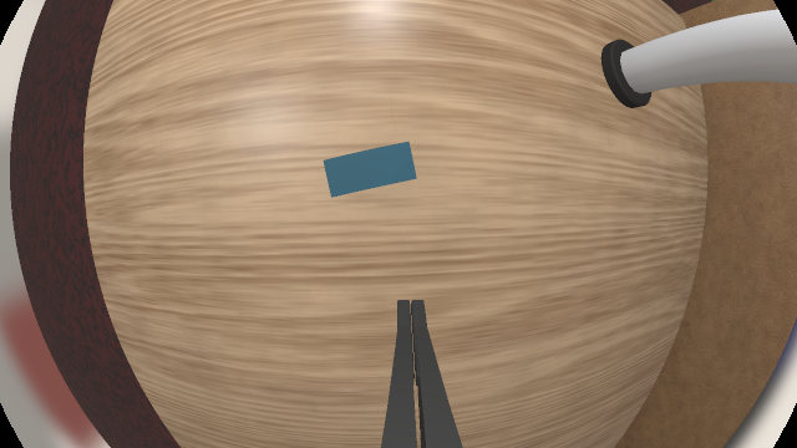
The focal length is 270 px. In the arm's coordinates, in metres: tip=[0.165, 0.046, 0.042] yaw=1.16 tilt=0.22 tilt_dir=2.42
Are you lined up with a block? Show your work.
Block: pixel (370, 168)
Going straight down, the gripper lands at: (393, 240)
Gap right in the picture ≈ -0.020 m
Gap up in the picture ≈ 0.062 m
Picture right, in the arm's axes = (cos(yaw), sin(yaw)) = (cos(1.16), sin(1.16)) = (0.399, 0.917)
Picture up, in the arm's axes = (-sin(yaw), cos(yaw)) = (-0.917, 0.399)
Move = gap right × picture right + gap up × picture up = -0.020 × (0.399, 0.917) + 0.062 × (-0.917, 0.399) = (-0.065, 0.006) m
Goal = tip + move = (0.165, 0.046) + (-0.065, 0.006) = (0.100, 0.052) m
Length of the move = √((-0.065)² + 0.006²) = 0.065 m
Lined up (within 0.02 m)? 0.065 ≥ 0.02, so no
